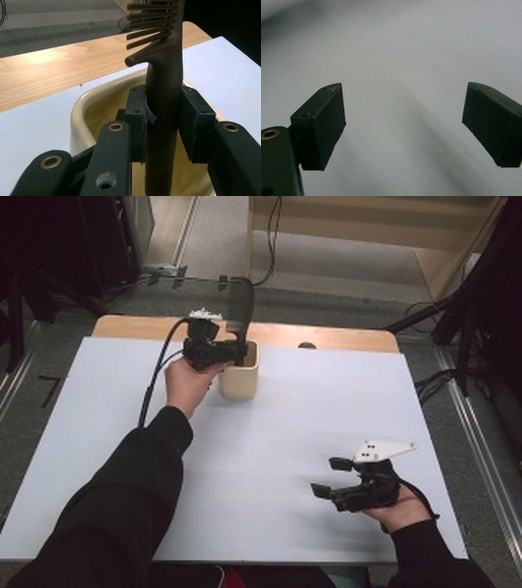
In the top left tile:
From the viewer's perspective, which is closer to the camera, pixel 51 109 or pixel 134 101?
pixel 134 101

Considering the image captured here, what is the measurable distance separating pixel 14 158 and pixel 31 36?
1.327m

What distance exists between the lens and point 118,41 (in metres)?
0.359

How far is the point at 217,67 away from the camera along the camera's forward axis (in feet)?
1.174

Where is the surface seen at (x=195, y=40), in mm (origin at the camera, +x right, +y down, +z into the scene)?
(169, -149, 446)

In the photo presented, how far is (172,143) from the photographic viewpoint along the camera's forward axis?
10.1 centimetres

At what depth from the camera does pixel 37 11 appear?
144.9 centimetres

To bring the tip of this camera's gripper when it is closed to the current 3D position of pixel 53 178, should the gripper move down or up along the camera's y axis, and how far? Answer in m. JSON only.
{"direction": "down", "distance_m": 0.017}

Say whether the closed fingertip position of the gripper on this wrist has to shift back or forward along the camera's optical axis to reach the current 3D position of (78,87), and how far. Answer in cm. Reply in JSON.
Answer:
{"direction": "forward", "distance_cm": 12.3}

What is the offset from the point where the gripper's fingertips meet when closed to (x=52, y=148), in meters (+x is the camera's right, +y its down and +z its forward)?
(-0.096, 0.044, 0.070)

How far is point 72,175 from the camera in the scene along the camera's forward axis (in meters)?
0.062

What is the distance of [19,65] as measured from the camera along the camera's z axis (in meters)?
0.259

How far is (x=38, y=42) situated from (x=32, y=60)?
1129mm

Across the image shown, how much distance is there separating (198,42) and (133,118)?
430mm

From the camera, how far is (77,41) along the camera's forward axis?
4.416ft

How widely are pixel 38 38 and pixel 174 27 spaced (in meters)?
1.405

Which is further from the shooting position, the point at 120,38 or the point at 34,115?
the point at 120,38

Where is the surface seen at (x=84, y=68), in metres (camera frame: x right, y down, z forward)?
(-0.073, -0.048, 0.288)

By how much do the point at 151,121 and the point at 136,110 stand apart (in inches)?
0.72

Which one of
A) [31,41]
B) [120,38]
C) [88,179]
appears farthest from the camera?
[31,41]

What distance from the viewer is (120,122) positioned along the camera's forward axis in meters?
0.077

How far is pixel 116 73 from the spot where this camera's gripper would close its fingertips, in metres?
0.170

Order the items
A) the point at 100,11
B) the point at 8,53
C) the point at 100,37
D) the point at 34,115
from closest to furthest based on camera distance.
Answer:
1. the point at 34,115
2. the point at 8,53
3. the point at 100,37
4. the point at 100,11

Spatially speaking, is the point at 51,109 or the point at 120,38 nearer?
the point at 51,109

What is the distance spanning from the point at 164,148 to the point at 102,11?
72.45 inches

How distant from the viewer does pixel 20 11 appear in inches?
54.89

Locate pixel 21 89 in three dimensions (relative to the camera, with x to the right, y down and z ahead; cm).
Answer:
(-14.0, -1.1, 23.7)
